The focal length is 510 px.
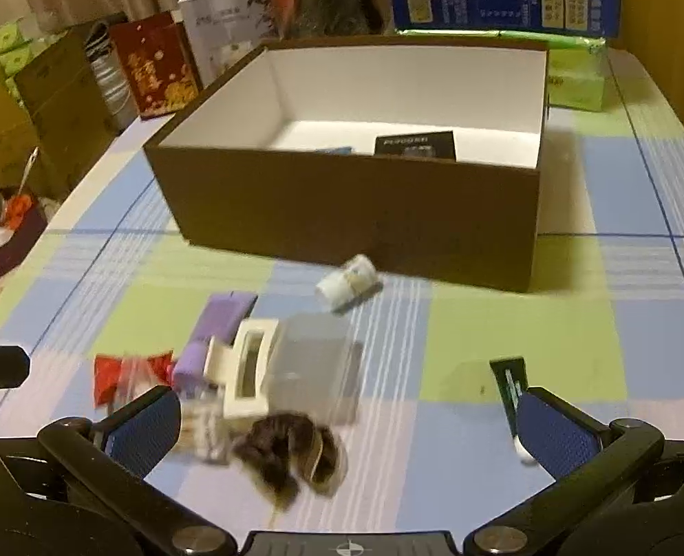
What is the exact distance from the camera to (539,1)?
495 millimetres

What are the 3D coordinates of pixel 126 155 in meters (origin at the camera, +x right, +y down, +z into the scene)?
(-0.308, -0.173, 0.673)

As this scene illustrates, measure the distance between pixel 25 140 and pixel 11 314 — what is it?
841 millimetres

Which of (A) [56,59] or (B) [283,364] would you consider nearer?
(B) [283,364]

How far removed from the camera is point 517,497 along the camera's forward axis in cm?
27.5

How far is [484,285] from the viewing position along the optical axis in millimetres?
398

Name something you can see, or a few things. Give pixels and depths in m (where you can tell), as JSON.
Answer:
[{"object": "small black box", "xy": [414, 146]}, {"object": "purple tube", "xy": [210, 329], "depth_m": 0.389}, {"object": "brown open box", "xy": [351, 205], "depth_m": 0.386}, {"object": "green tube", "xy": [513, 384]}, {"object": "red packet", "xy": [113, 373], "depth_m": 0.357}, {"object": "dark hair scrunchie", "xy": [292, 456], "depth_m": 0.293}]

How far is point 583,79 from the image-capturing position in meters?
0.533

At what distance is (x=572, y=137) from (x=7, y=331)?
654 millimetres

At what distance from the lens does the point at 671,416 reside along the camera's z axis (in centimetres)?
28.5

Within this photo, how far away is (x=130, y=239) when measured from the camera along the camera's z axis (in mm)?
531

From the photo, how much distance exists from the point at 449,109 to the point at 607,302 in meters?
0.296

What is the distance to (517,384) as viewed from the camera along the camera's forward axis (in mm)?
328

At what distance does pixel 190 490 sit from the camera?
312mm

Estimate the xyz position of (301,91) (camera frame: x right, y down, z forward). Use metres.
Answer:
(-0.051, -0.231, 0.606)

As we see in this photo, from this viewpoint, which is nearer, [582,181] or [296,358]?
[296,358]

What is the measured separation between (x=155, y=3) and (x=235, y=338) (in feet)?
5.064

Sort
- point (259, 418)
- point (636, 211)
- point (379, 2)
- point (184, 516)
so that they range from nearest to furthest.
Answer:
point (184, 516), point (259, 418), point (636, 211), point (379, 2)
